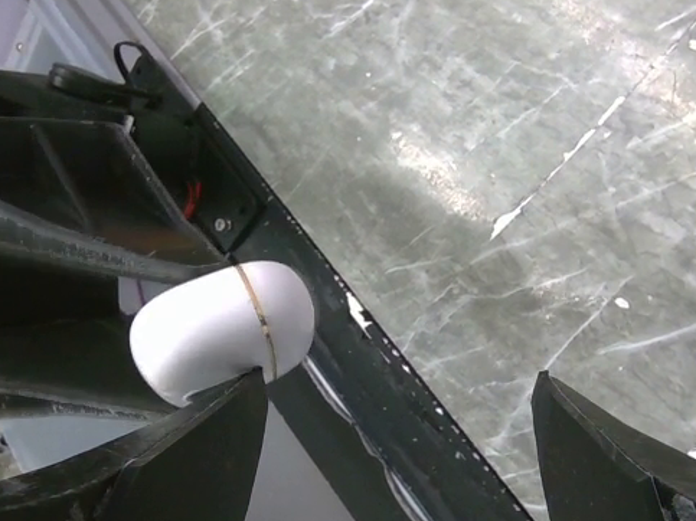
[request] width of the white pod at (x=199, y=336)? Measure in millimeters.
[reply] Approximately 25 mm
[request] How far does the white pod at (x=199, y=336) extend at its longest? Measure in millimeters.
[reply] Approximately 44 mm
